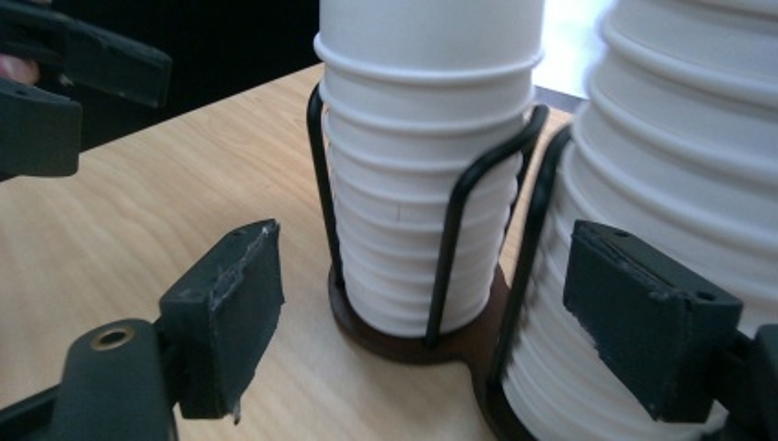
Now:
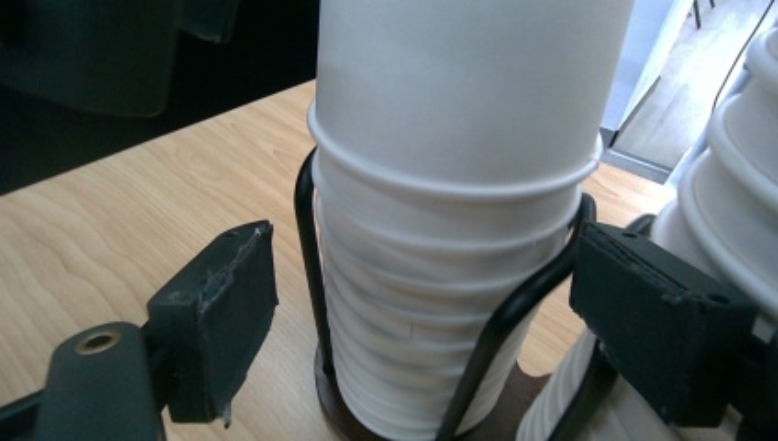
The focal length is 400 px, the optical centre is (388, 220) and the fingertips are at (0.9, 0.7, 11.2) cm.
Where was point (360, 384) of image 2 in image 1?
[363, 279]
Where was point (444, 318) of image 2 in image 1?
[422, 197]
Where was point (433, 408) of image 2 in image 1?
[421, 295]
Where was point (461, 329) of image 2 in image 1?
[436, 208]
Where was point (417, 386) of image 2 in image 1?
[406, 273]
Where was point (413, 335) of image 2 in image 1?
[400, 215]
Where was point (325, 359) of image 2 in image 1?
[337, 275]
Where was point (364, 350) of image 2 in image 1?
[365, 250]
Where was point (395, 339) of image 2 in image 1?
[386, 228]
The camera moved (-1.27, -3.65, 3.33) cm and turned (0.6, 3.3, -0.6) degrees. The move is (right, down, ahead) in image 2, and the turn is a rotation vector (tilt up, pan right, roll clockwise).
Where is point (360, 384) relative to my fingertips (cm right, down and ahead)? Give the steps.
Match in image 1: (363, 279)
Lens distortion: small
Corrected for the turn = (363, 279) rotated by (-0.6, -3.3, 0.6) degrees = (339, 283)
Shift in y = 283 - 384 = -101 px
Pixels from centre = 283 - 220 = 63 px
Depth = (focal length * move down - pixels from centre * move ahead) / shift = (400 * (-3.65) - 63 * 3.33) / (-101) = (-1460 - 209.79) / (-101) = -1669.79 / (-101) = 16.5 cm
Right of the camera = (x - centre x) * depth / focal length = (360 - 388) * 16.5 / 400 = -1.2 cm
Down from the camera = (y - centre y) * depth / focal length = (384 - 220) * 16.5 / 400 = 6.8 cm
From the fingertips = (right, down, depth) - fingertips = (-1.2, 6.8, 16.5) - (0.9, 0.7, 11.2) = (-2.1, 6.1, 5.3) cm
Would closing now pinch that exact spot? no
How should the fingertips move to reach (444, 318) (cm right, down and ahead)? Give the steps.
Match in image 1: (422, 197)
Lens distortion: small
Corrected for the turn = (422, 197) rotated by (-0.6, -3.3, 0.6) degrees = (399, 202)
Shift in y = 202 - 318 = -116 px
Pixels from centre = 202 - 220 = -18 px
Depth = (focal length * move down - pixels from centre * move ahead) / shift = (400 * (-3.65) - (-18) * 3.33) / (-116) = (-1460 - (-59.94)) / (-116) = -1400.06 / (-116) = 12.1 cm
Right of the camera = (x - centre x) * depth / focal length = (444 - 388) * 12.1 / 400 = 1.7 cm
Down from the camera = (y - centre y) * depth / focal length = (318 - 220) * 12.1 / 400 = 3.0 cm
From the fingertips = (right, down, depth) - fingertips = (1.7, 3.0, 12.1) - (0.9, 0.7, 11.2) = (0.8, 2.3, 0.9) cm
Would closing now pinch that exact spot? no
